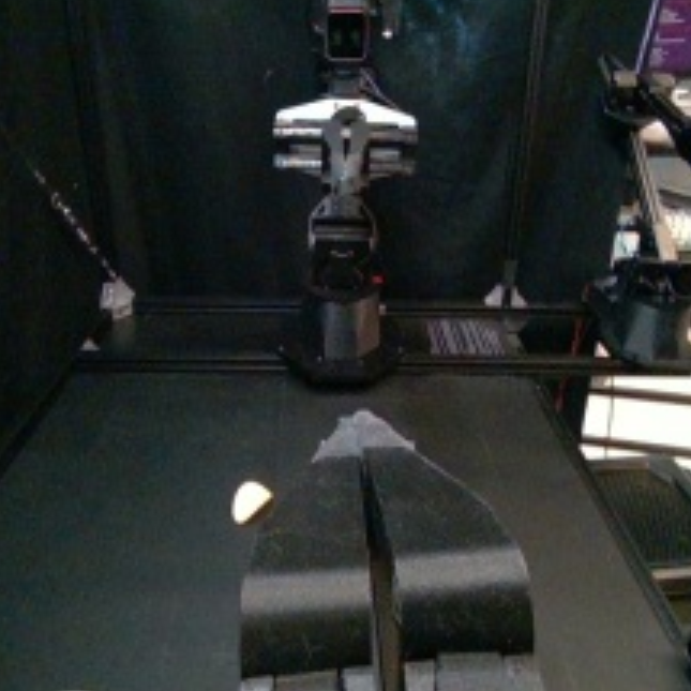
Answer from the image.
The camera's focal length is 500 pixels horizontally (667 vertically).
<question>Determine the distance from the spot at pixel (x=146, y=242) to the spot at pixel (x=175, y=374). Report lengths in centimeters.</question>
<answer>31.9 cm.</answer>
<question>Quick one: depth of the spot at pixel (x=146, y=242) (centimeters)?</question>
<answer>105.5 cm.</answer>
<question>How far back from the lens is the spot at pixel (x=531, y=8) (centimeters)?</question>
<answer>91.5 cm.</answer>
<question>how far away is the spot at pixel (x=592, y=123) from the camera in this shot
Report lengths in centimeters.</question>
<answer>97.0 cm.</answer>
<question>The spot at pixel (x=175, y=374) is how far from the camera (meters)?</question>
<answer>0.845 m.</answer>
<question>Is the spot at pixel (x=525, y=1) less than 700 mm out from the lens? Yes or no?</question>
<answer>No.</answer>
